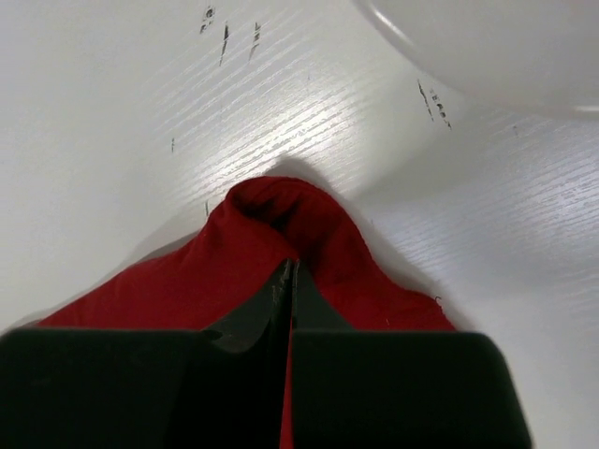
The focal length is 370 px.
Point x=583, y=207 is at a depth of 14.2 centimetres.
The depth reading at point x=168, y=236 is 20.2 centimetres.
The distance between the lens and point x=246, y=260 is 17.7 centimetres.
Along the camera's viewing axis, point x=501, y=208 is 15.0 centimetres out.
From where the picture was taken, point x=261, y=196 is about 16.8 centimetres away.
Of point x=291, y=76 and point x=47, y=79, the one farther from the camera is point x=47, y=79.
